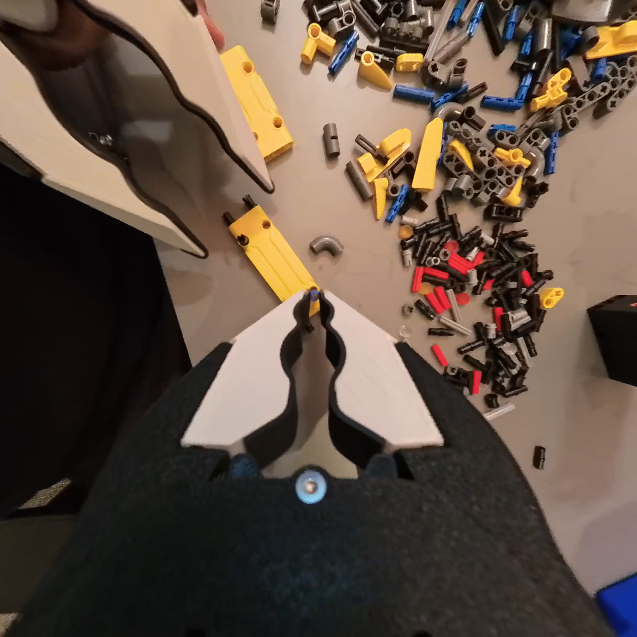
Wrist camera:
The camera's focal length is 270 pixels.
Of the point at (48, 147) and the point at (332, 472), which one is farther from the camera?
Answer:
the point at (332, 472)
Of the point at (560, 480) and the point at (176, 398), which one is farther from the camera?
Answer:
the point at (560, 480)
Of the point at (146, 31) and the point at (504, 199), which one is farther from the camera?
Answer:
the point at (504, 199)
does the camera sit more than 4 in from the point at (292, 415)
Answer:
no
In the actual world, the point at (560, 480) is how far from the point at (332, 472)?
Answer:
6.8 in
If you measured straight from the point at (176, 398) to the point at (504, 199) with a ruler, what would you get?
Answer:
8.1 in
